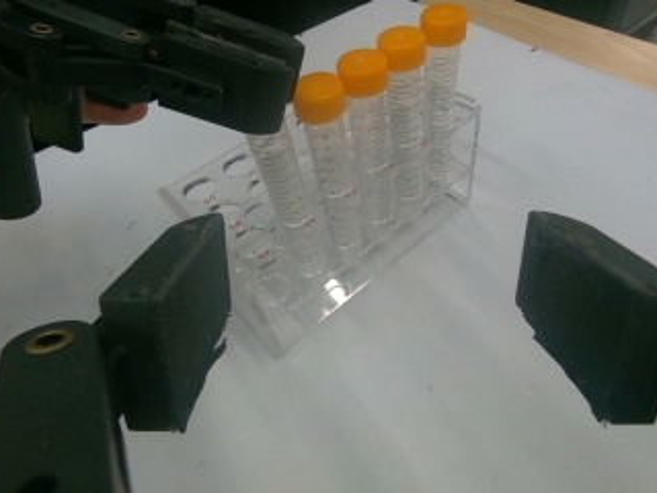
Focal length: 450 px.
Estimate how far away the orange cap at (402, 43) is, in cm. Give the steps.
Real size ≈ 1.8 cm
Opposite edges: (402, 27), (402, 70)
Apparent size = 70 - 27 = 43 px
Depth = focal length · real size / apparent size = 450 · 1.8 / 43 = 18.8 cm
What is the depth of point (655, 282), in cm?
7.1
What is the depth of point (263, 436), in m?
0.21
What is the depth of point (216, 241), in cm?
9.0
